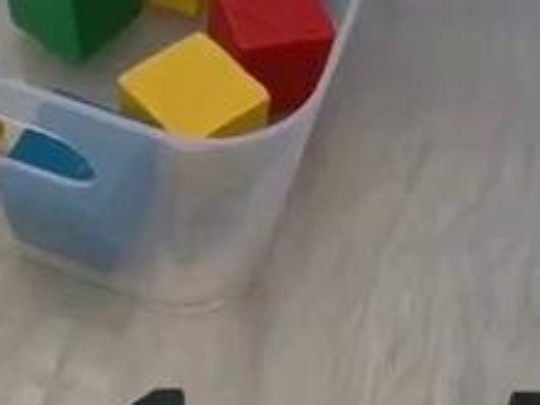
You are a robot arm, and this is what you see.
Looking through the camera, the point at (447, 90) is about 27cm away.
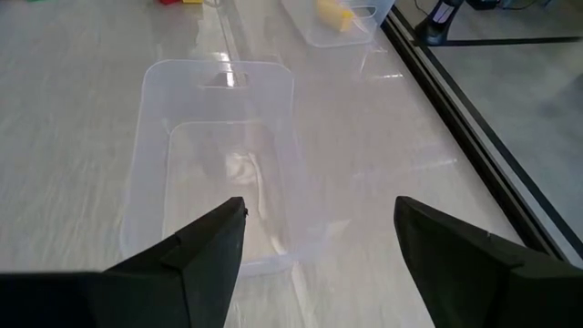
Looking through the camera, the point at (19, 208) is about 26cm away.
